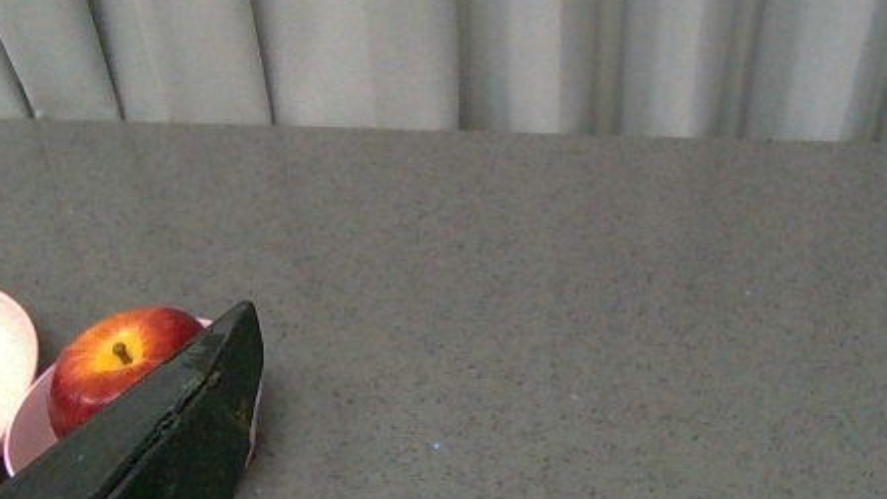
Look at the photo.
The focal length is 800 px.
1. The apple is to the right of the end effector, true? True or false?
False.
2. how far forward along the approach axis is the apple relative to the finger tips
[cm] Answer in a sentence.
Depth-wise, along the approach, the apple lies in front of the fingers by 18.9 centimeters.
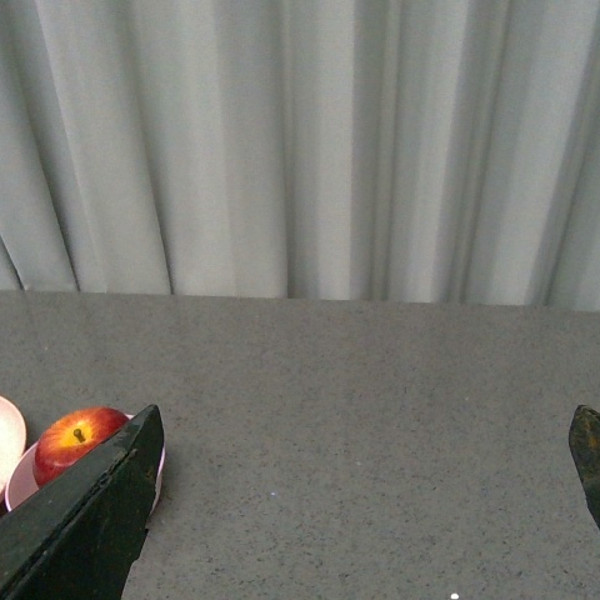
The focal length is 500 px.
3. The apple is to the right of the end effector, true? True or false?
False.
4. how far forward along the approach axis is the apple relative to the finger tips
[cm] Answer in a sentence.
Depth-wise, along the approach, the apple lies in front of the fingers by 19.6 centimeters.
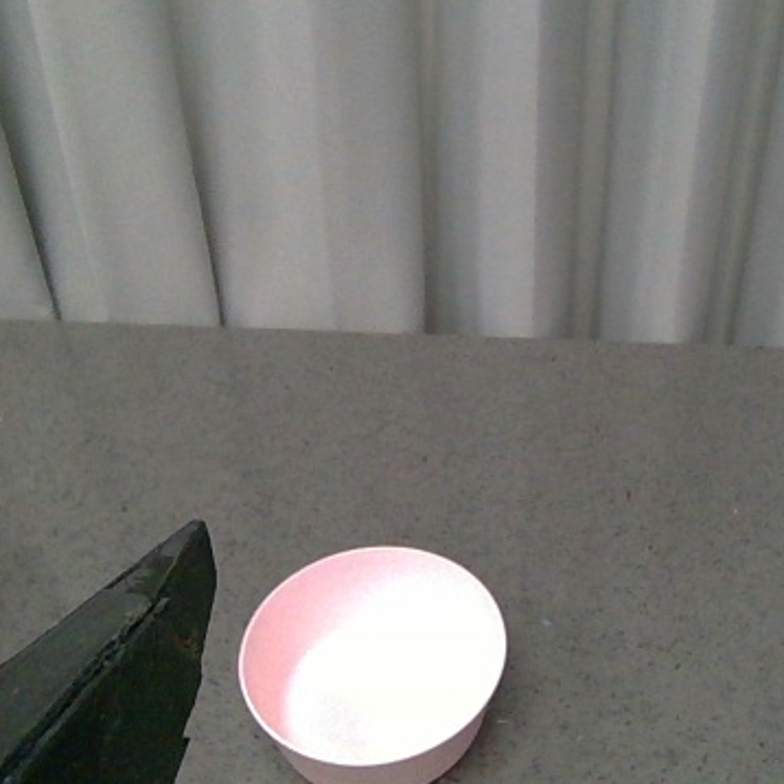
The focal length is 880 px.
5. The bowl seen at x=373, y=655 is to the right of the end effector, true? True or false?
False.
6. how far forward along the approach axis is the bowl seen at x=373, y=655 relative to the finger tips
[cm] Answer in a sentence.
Depth-wise, along the approach, the bowl seen at x=373, y=655 lies in front of the fingers by 22.8 centimeters.
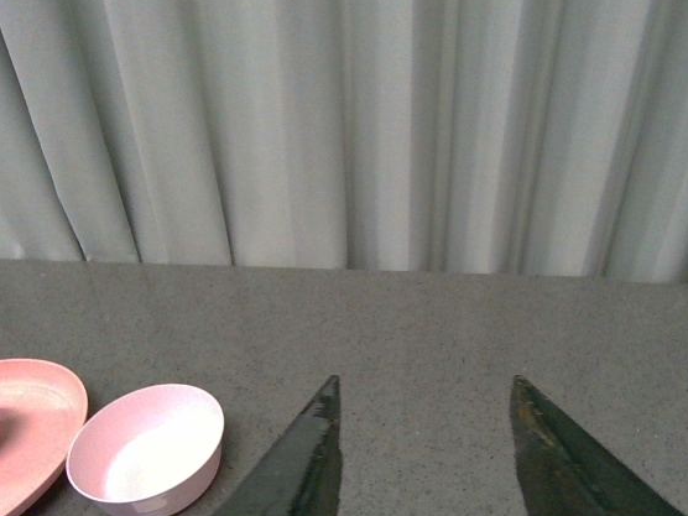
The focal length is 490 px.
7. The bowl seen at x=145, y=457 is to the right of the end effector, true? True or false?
False.
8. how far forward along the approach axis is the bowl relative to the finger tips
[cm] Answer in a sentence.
Depth-wise, along the approach, the bowl lies in front of the fingers by 21.4 centimeters.
